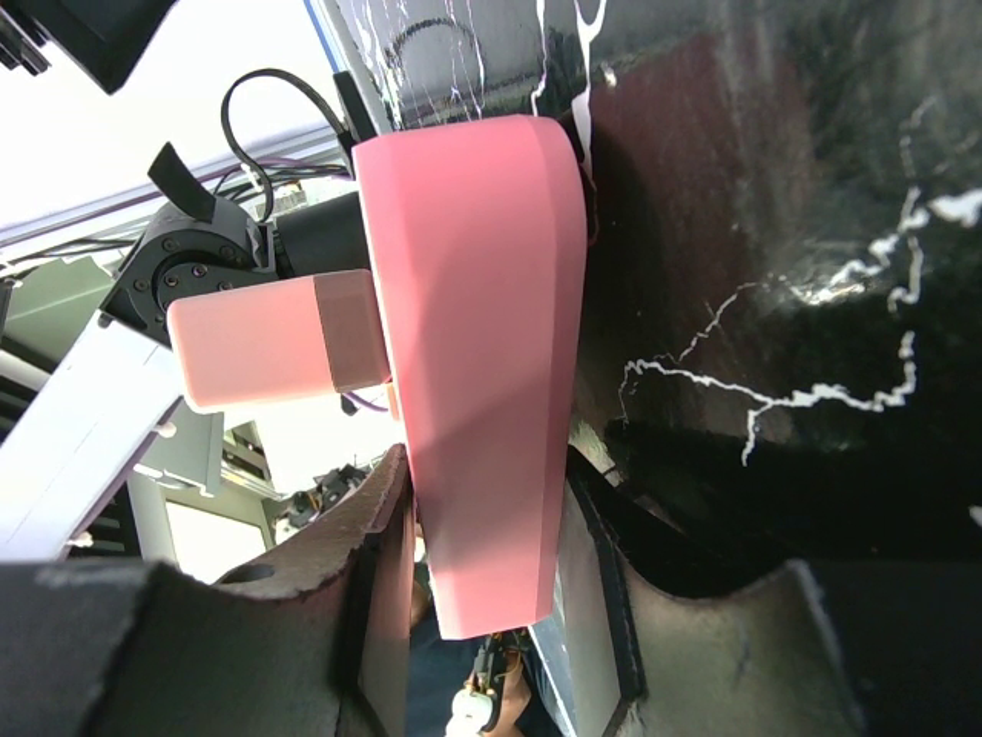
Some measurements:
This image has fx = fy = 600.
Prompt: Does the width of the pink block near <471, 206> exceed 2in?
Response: no

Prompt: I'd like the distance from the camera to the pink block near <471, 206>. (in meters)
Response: 0.080m

